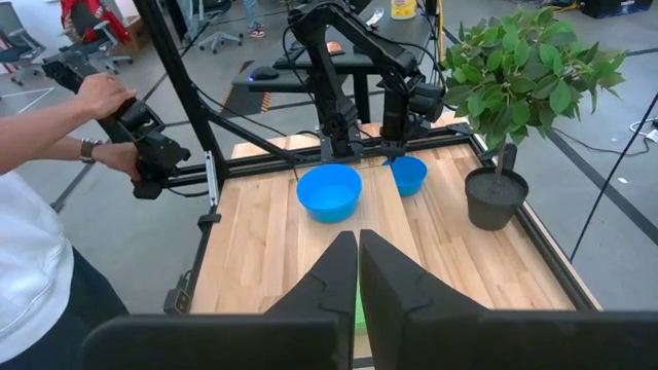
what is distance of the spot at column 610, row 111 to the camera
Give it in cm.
231 centimeters
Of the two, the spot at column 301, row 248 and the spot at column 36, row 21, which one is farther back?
the spot at column 36, row 21
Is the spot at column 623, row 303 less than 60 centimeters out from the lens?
no
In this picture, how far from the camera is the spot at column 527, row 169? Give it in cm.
201 centimeters
